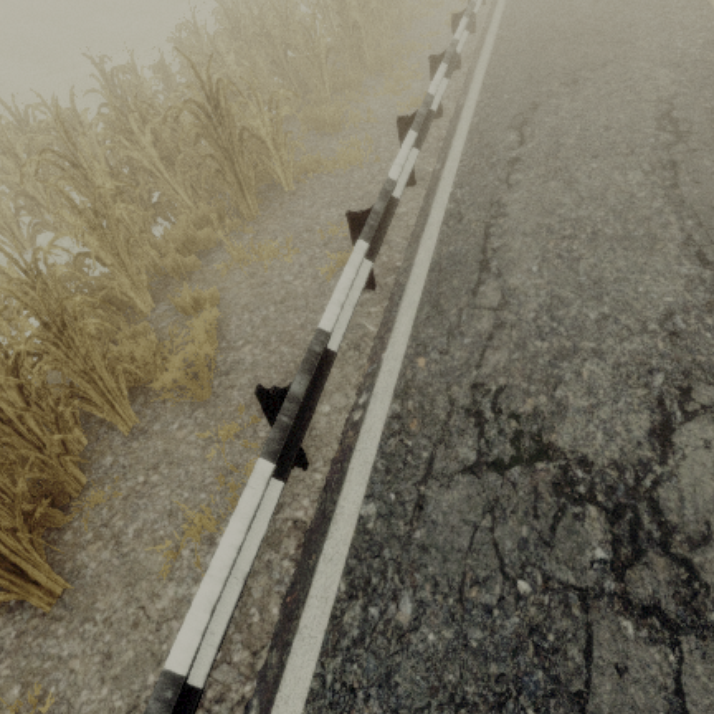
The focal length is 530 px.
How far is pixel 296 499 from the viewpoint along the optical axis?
384cm

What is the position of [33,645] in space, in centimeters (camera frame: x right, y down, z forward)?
(-204, 179, 350)

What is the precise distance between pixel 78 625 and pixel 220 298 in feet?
10.3

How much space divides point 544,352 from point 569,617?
185cm

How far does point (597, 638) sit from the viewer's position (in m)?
2.79

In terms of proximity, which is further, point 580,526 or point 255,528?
point 580,526

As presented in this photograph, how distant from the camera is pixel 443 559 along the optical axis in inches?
126

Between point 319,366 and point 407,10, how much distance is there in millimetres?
12005

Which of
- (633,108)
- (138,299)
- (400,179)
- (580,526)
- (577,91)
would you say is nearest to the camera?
(580,526)

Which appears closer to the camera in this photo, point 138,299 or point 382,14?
point 138,299

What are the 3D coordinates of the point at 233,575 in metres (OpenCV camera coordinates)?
(-0.61, 1.07, 2.74)

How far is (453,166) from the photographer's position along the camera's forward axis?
637 cm

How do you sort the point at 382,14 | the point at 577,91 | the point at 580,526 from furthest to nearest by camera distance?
the point at 382,14
the point at 577,91
the point at 580,526

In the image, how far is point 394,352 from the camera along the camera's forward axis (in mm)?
4435

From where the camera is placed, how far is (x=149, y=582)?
3646 mm

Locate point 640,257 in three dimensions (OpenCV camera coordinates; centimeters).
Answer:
(246, -89, 455)

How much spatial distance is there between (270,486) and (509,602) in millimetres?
1428

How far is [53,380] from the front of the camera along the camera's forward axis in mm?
5312

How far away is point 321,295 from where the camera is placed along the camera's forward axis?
5.36 meters

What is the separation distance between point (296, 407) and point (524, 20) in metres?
10.0

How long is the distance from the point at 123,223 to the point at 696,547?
5.95m

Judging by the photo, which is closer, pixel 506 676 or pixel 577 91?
pixel 506 676

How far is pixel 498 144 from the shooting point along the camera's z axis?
6.49m
